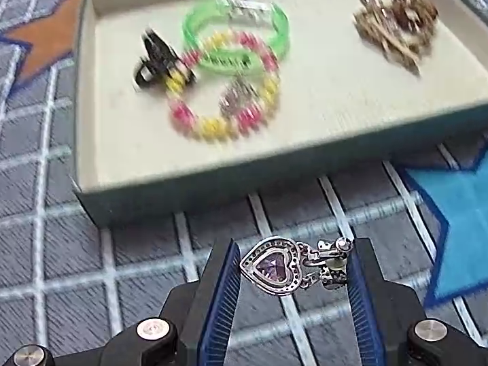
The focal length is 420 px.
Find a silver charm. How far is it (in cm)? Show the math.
Location: (275, 265)
Opposite edges: (295, 290), (296, 241)
Size in pixels = √((296 - 295)² + (290 - 241)²) = 49 px
Real size ≈ 1.5 cm
Distance = focal length × real size / size in pixels = 420 × 1.5 / 49 = 12.9 cm
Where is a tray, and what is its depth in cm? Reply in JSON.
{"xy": [351, 105], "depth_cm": 26.0}
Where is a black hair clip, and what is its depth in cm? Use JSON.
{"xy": [162, 59], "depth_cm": 24.1}
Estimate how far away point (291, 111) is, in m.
0.25
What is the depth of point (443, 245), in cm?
20.4
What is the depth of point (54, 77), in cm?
26.5
